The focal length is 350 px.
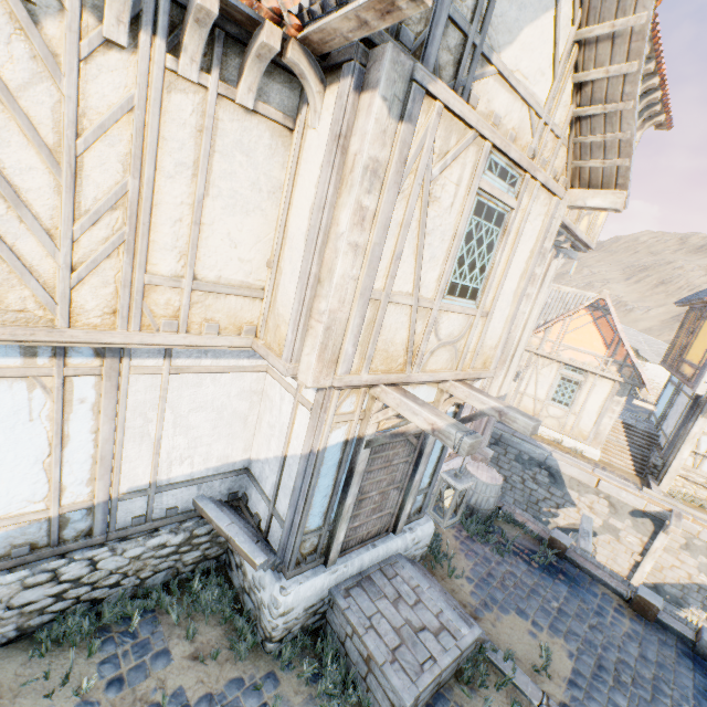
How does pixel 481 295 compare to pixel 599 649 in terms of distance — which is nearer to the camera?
pixel 481 295

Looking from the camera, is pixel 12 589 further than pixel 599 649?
No

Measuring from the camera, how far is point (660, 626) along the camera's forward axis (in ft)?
22.9

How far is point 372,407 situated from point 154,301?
8.85 feet

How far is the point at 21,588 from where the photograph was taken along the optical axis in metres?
4.08

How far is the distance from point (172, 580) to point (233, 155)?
5.75m

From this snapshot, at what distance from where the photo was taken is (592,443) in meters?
14.5

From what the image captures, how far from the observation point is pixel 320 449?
4285 millimetres

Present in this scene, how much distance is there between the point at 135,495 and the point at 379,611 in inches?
147

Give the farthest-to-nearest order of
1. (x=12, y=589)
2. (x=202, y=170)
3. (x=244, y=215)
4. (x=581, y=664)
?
(x=581, y=664) > (x=12, y=589) > (x=244, y=215) > (x=202, y=170)

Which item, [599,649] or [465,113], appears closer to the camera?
[465,113]

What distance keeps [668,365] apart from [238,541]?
19.2 m

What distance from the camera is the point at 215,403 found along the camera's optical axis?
16.3ft

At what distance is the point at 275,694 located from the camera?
4.32 m

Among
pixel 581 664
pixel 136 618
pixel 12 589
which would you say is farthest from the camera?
pixel 581 664

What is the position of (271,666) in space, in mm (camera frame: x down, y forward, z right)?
(4153, 4688, -1091)

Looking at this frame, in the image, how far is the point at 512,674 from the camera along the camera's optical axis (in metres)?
5.19

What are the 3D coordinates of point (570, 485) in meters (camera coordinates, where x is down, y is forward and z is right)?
(4.97, 13.31, 8.17)

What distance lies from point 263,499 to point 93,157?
14.9 ft

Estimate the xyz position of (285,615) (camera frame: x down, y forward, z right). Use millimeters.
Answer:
(3485, 4695, -902)

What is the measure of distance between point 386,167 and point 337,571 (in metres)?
5.32

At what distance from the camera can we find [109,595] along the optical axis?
15.8 feet

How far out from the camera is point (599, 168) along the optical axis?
5230 mm
